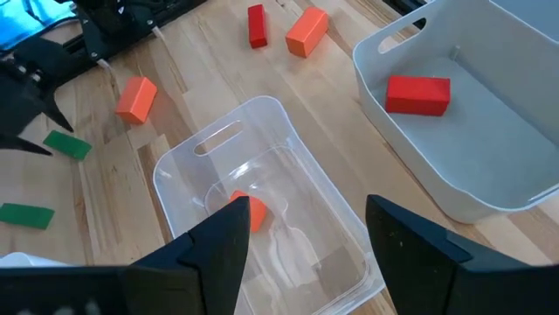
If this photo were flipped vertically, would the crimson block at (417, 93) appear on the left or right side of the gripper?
right

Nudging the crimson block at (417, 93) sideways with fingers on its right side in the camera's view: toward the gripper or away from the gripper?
toward the gripper

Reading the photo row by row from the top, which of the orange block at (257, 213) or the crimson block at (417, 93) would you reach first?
the crimson block

